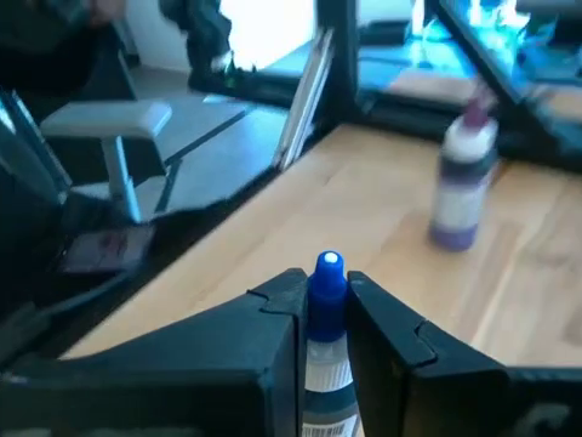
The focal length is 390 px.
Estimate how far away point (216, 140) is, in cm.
225.4
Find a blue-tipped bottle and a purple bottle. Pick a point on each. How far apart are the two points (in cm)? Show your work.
Blue-tipped bottle: pixel (330, 413), depth ≈ 11.0 cm
Purple bottle: pixel (468, 153), depth ≈ 25.2 cm
Gap in the image plane ≈ 14.2 cm
Depth gap = 25.2 - 11.0 = 14.2 cm
Straight-line distance = √(gap in the image plane² + depth gap²) = √(14.2² + 14.2²) = 20.1 cm
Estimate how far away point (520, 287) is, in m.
0.268
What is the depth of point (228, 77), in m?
0.604
